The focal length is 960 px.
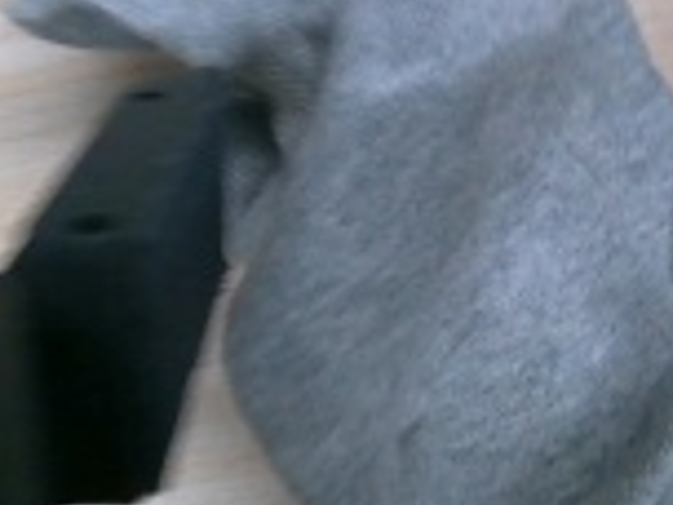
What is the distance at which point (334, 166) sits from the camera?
13.6cm

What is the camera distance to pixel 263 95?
0.137 meters

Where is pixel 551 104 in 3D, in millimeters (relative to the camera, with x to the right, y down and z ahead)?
(33, -23, 144)

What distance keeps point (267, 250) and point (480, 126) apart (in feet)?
0.119

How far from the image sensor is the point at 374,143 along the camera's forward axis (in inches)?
5.40

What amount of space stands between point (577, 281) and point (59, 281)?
3.52 inches

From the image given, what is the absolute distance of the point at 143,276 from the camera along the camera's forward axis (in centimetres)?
7.7

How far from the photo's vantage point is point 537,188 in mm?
142

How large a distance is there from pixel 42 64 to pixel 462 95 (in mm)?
66

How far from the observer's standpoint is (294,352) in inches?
5.59

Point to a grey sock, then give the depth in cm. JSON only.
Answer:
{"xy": [431, 192], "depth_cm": 14.1}

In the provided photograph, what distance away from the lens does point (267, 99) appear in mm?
137

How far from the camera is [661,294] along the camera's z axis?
0.148 metres

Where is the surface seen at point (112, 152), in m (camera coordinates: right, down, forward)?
(-0.020, -0.009, 0.089)

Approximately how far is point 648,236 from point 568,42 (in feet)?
0.109
